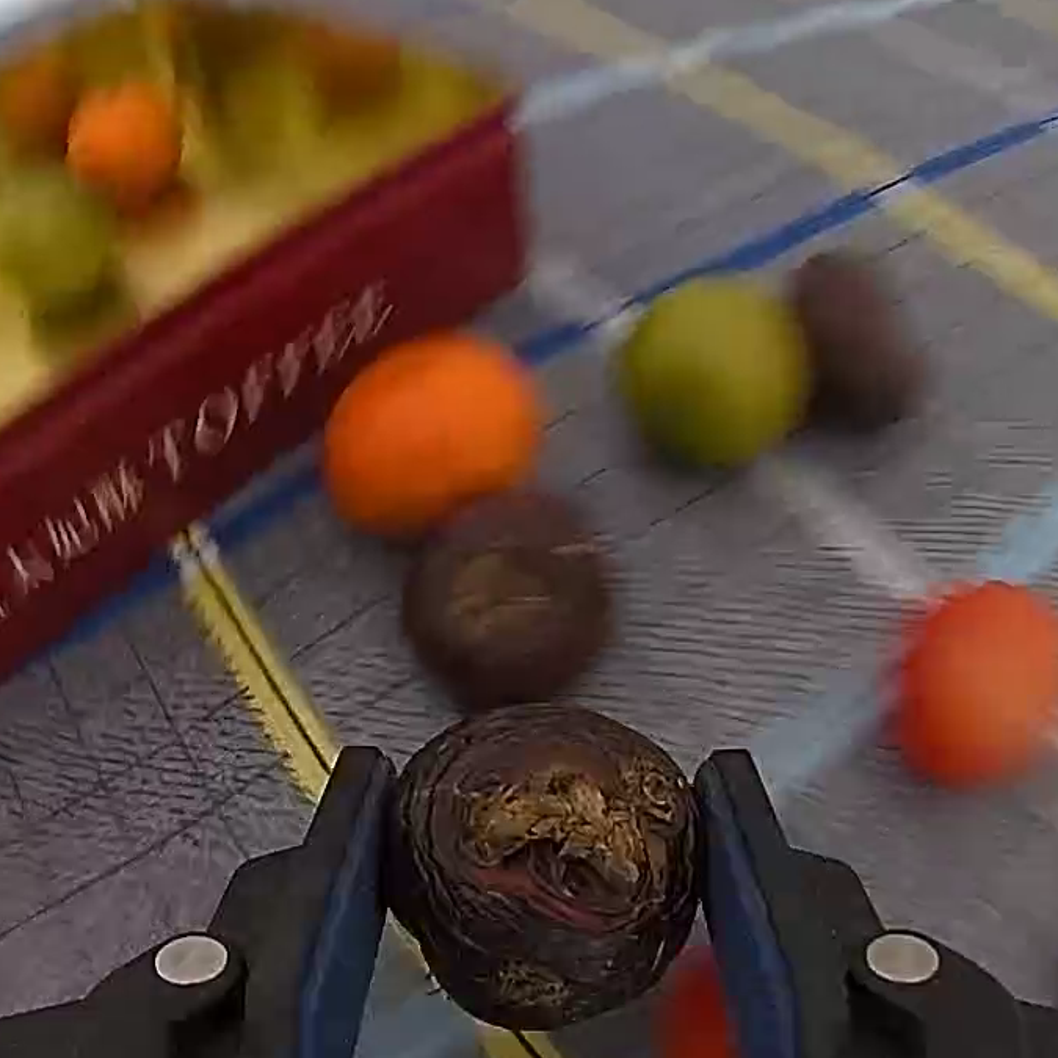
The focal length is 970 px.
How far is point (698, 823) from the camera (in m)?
0.107
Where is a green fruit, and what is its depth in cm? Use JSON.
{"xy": [720, 361], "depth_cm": 17.6}
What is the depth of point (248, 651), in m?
0.174
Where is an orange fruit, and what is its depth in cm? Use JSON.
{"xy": [433, 431], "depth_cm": 16.5}
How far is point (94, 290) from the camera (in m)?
0.246
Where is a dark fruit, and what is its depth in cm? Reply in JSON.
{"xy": [546, 826], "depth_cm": 9.9}
